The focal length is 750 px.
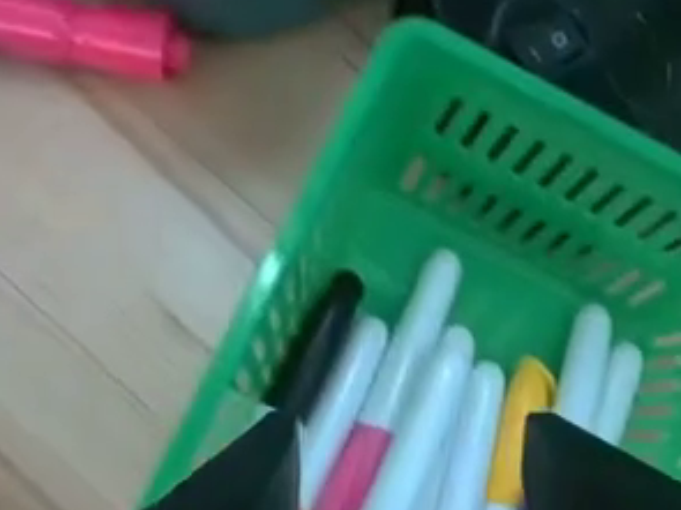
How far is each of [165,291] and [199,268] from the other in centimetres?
1.1

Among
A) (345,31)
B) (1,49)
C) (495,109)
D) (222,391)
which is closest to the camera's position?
(222,391)

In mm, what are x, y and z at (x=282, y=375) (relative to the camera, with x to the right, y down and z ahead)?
(-14, 29, 177)

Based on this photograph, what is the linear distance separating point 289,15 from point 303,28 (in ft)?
0.035

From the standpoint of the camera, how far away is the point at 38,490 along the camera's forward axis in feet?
0.566

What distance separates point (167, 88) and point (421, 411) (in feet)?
0.360

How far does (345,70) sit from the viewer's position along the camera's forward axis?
21.8 cm

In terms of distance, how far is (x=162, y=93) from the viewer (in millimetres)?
206

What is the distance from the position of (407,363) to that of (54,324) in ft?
0.288

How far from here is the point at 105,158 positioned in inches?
7.81

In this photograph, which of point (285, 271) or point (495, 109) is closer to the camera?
point (285, 271)

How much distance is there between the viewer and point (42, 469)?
0.570 ft

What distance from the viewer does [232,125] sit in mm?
207

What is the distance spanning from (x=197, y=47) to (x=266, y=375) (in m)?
0.098

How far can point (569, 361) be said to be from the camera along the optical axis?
19.5cm

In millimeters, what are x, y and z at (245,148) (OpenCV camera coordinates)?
(-26, -28, 206)

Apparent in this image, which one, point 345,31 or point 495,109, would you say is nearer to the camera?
point 495,109

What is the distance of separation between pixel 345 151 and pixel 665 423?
0.352 feet

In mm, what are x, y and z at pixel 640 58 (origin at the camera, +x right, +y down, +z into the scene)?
(77, -50, 197)

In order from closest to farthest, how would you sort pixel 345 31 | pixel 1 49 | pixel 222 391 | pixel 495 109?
1. pixel 222 391
2. pixel 495 109
3. pixel 1 49
4. pixel 345 31

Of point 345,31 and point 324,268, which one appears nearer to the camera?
point 324,268

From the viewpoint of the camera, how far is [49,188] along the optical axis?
7.62 inches

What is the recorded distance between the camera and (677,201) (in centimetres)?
17.3
